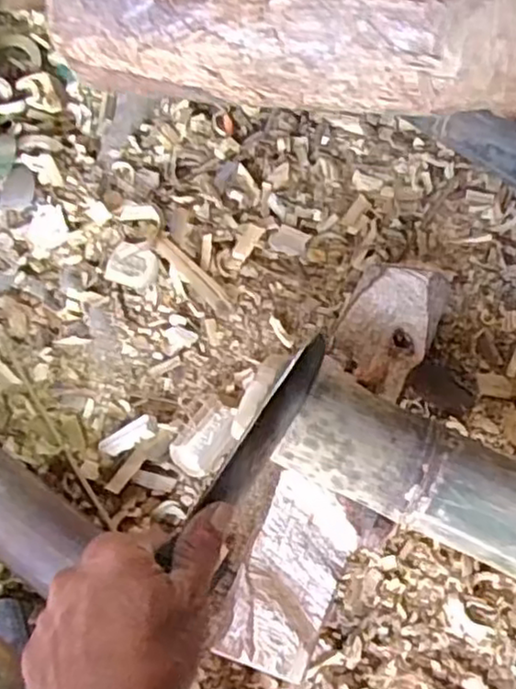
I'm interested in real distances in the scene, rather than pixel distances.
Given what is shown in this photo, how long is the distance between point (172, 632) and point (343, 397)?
7.70 inches

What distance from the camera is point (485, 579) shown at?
506mm

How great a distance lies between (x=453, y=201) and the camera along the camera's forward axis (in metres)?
0.63

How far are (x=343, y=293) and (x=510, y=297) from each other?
0.477 feet

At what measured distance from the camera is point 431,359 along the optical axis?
57.8 cm

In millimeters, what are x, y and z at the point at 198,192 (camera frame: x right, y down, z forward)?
(-53, -140, 635)

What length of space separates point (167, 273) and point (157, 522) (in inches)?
8.42

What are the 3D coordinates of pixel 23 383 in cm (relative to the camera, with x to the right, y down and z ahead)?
(-19.5, 3.3, 58.1)

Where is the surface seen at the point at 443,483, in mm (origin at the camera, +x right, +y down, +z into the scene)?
(120, 90, 435)

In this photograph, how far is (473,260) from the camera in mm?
605

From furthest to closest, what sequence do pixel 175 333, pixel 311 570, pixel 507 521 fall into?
pixel 175 333 > pixel 311 570 > pixel 507 521

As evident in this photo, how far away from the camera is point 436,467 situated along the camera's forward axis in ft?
1.44

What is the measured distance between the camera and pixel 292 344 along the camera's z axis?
58.4 centimetres

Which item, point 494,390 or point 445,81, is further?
point 494,390

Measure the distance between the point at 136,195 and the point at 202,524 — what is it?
1.190ft

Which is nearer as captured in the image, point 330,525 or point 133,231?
point 330,525

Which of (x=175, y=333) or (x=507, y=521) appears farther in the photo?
(x=175, y=333)

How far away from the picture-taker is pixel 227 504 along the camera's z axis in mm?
398

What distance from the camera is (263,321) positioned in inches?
23.48

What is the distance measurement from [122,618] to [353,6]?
0.893 feet

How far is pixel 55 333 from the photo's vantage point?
60.1 centimetres

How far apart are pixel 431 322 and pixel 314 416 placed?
0.14 m

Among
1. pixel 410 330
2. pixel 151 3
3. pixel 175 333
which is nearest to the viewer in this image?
pixel 151 3
